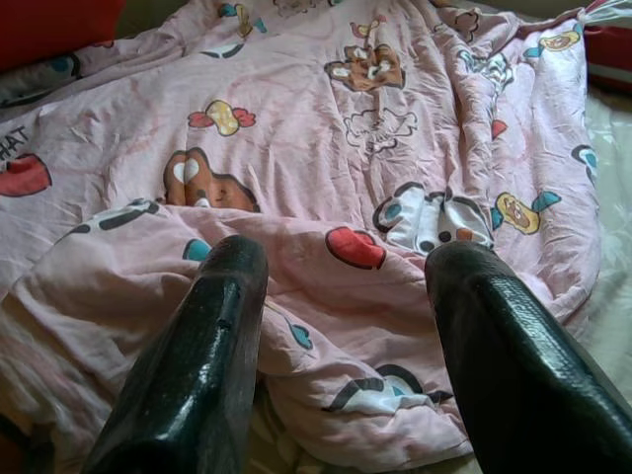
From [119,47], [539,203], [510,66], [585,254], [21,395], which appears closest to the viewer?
[21,395]

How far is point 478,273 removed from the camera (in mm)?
77

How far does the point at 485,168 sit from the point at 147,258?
497mm

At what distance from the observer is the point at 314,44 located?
878mm

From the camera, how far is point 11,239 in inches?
18.05

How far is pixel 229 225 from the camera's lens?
45.1cm

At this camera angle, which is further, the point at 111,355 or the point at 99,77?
the point at 99,77

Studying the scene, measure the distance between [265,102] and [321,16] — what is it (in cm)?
40.8

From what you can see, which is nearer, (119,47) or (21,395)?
(21,395)

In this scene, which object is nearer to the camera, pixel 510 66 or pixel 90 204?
pixel 90 204

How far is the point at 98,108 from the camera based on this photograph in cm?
58.6

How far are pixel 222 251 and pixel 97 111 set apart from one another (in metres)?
0.606

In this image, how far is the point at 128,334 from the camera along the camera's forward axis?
1.033 ft

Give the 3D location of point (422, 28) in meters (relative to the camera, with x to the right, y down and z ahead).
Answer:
(0.260, -0.525, 0.995)

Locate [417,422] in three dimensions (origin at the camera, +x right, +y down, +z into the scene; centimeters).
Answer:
(8.7, 16.3, 35.1)

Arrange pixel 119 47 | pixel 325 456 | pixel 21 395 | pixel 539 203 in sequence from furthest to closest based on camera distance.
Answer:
pixel 119 47 → pixel 539 203 → pixel 325 456 → pixel 21 395

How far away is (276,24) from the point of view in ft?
3.032

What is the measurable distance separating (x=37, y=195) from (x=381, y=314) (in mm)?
454

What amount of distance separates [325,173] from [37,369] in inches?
16.90

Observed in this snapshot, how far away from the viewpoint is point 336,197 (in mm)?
571

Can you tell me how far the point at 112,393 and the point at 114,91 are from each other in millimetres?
486

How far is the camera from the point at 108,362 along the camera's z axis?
304 mm

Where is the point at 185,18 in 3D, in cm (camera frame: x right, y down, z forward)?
(-27.5, -45.2, 81.6)
